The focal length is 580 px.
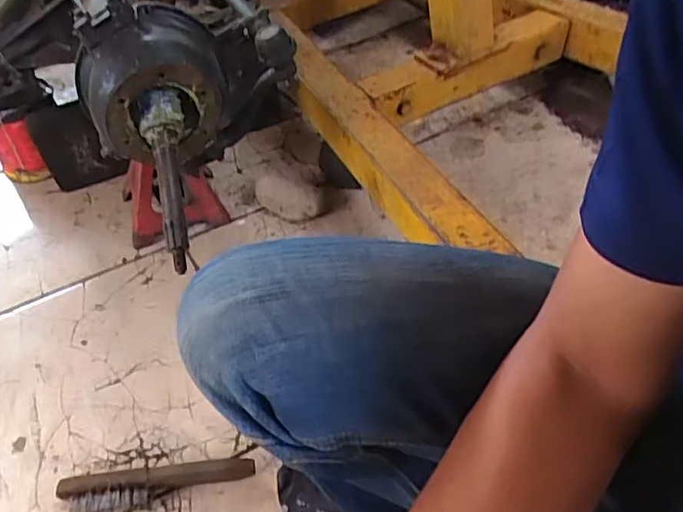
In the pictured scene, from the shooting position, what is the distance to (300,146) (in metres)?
1.166

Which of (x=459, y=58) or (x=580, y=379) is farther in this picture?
(x=459, y=58)

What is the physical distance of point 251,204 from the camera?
40.97 inches

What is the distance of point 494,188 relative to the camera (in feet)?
3.408

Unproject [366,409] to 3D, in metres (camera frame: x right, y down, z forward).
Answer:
(0.013, 0.087, 0.334)

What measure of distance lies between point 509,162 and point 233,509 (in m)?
0.735

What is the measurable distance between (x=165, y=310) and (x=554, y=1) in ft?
2.809

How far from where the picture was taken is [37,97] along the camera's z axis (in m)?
0.980

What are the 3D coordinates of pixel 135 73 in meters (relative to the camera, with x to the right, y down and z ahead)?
(-0.229, -0.203, 0.623)

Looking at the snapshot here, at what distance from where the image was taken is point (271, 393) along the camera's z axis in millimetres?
322

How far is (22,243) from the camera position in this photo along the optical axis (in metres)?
0.949

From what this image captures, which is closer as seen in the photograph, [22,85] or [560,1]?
[22,85]

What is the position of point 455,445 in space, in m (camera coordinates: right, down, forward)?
(0.063, 0.107, 0.340)

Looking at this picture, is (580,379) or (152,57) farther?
(152,57)

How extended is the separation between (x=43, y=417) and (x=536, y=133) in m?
0.947

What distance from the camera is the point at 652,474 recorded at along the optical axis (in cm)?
42.1

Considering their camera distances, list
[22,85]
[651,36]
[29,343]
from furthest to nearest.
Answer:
[22,85]
[29,343]
[651,36]

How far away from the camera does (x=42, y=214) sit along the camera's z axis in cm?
100.4

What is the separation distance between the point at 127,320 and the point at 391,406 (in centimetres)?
63.0

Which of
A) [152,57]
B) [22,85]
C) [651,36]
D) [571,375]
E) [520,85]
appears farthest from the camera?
[520,85]

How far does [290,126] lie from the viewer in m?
1.174

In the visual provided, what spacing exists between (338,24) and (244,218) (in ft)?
1.822

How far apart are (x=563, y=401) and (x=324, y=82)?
753mm
